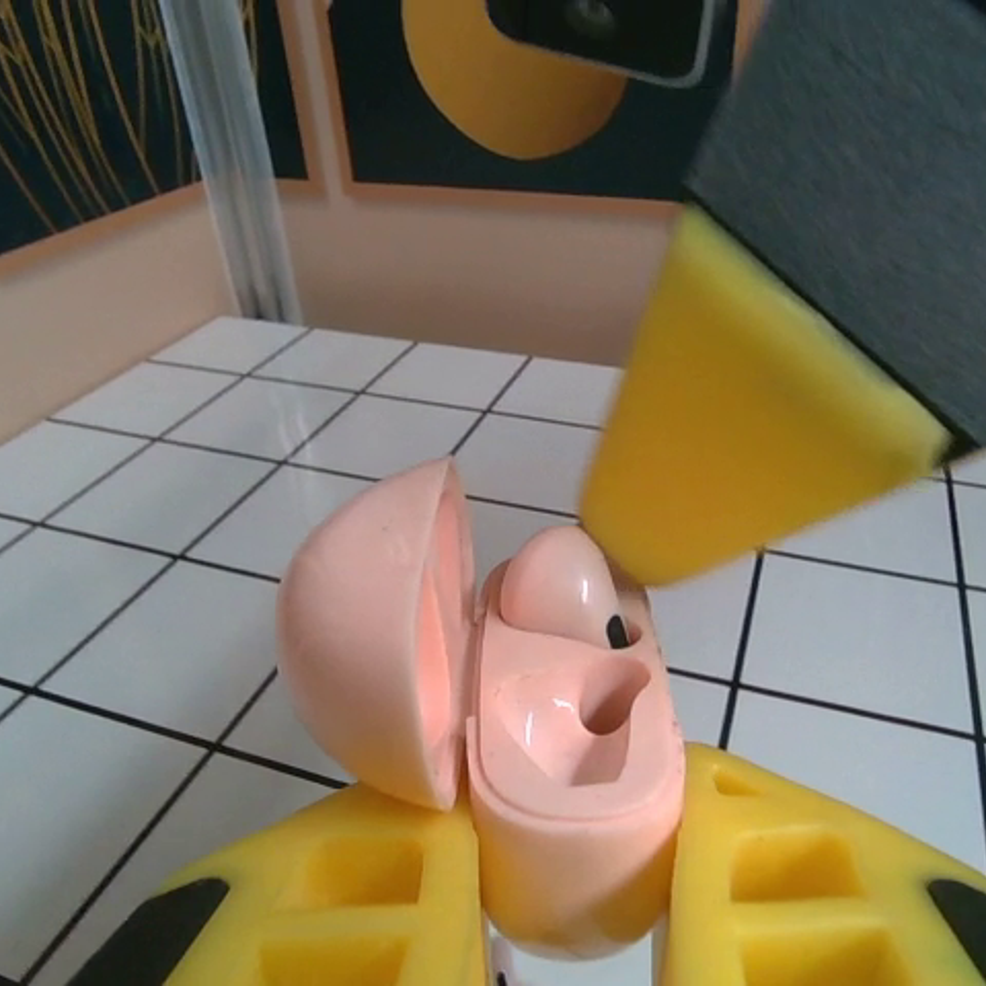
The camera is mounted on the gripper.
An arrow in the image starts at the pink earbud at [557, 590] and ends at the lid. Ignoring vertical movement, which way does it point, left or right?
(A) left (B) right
(A)

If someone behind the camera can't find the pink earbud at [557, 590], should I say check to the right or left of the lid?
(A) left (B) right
(B)

